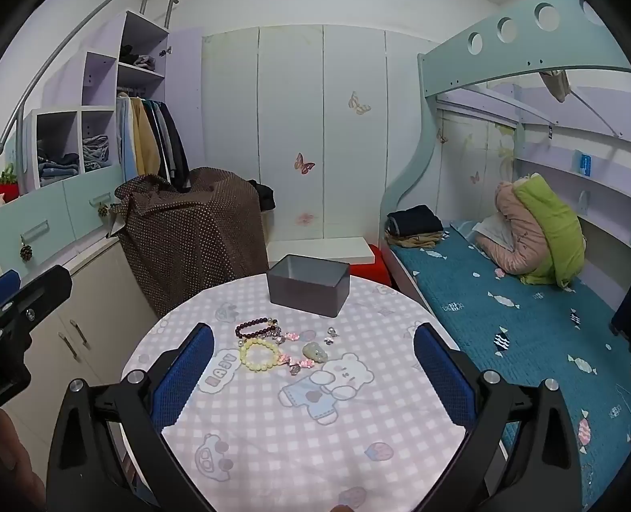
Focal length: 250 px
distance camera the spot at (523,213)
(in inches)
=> 36.8 inches
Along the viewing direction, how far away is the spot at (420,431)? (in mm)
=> 226 millimetres
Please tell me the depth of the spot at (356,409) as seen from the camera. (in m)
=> 0.271 metres
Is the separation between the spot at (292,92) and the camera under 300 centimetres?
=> yes
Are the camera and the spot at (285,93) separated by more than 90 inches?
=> no
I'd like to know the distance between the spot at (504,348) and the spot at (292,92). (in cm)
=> 163.3 centimetres
